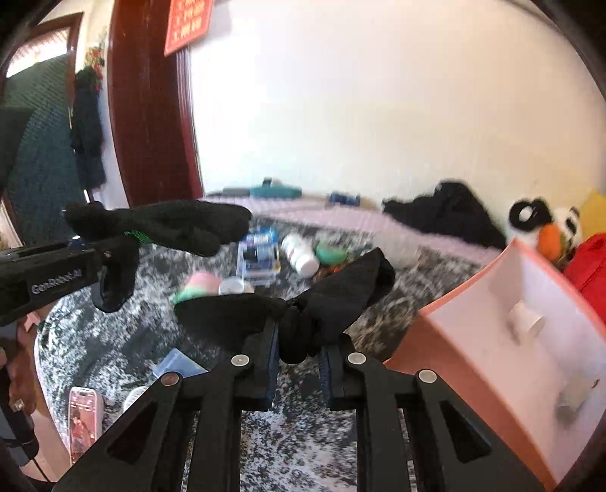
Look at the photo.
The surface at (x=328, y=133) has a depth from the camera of 646 mm.
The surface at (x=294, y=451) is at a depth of 180 mm.
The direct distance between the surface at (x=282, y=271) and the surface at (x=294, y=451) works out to 303 mm.
